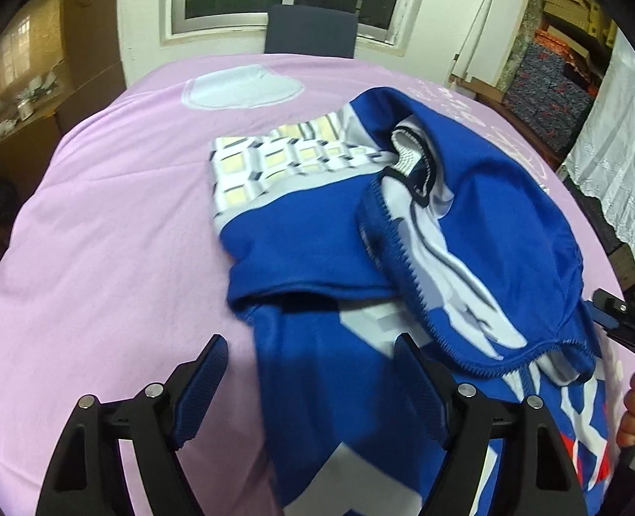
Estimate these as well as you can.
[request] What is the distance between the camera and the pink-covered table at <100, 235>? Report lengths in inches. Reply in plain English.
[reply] Approximately 4.7 inches.
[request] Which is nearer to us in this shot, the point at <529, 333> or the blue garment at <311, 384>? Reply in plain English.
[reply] That would be the blue garment at <311, 384>.
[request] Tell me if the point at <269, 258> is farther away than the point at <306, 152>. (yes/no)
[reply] No
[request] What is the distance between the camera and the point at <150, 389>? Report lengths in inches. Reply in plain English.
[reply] Depth: 2.5 inches.
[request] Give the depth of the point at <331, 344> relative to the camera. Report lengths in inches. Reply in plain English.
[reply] About 4.6 inches.
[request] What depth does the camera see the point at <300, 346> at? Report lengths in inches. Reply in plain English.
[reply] Around 4.4 inches.
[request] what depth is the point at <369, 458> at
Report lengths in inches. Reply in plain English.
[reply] 3.4 inches.
